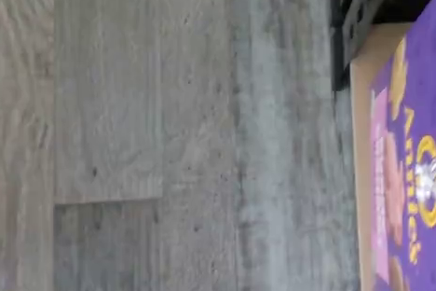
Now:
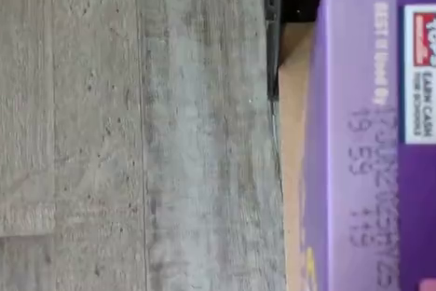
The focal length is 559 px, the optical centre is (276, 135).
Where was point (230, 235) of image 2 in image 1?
[303, 200]
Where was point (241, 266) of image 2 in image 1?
[311, 225]
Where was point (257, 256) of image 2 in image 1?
[324, 218]
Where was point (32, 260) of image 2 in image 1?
[143, 219]
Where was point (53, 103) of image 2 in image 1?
[160, 93]
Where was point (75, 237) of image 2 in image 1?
[178, 200]
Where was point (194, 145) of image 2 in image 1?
[272, 127]
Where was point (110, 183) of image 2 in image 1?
[206, 157]
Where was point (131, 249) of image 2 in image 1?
[223, 210]
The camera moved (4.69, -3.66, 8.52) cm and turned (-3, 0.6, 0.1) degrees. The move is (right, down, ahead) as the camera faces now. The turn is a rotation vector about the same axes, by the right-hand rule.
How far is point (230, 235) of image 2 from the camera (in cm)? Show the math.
Same point in image 1: (303, 200)
Lens distortion: small
Corrected for the turn = (303, 200) rotated by (3, -0.6, -0.1) degrees = (297, 170)
Parallax in x = 297 − 230 = 67 px
Pixels from centre = 297 − 276 = 21 px
Depth = (focal length × move right − pixels from centre × move ahead) / parallax = (559 × 4.69 − 21 × 8.52) / 67 = (2621.71 − 178.92) / 67 = 2442.79 / 67 = 36.5 cm
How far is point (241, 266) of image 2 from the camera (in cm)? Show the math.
Same point in image 1: (311, 225)
Lens distortion: small
Corrected for the turn = (311, 225) rotated by (3, -0.6, -0.1) degrees = (305, 195)
Parallax in y = 195 − 266 = -71 px
Pixels from centre = 195 − 135 = 60 px
Depth = (focal length × move down − pixels from centre × move ahead) / parallax = (559 × (-3.66) − 60 × 8.52) / (-71) = (-2045.94 − 511.2) / (-71) = -2557.14 / (-71) = 36.0 cm
